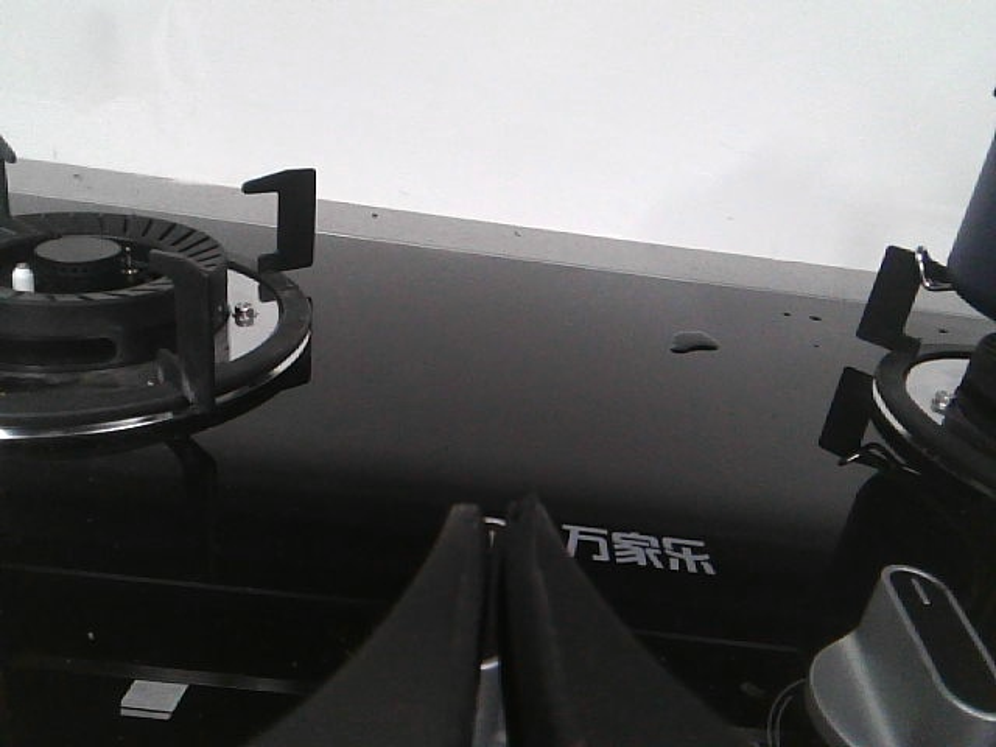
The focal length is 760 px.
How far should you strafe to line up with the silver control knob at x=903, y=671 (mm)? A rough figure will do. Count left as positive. -86
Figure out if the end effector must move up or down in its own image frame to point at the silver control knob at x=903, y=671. down
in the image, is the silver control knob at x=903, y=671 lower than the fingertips yes
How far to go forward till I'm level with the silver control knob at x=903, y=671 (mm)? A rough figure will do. 30
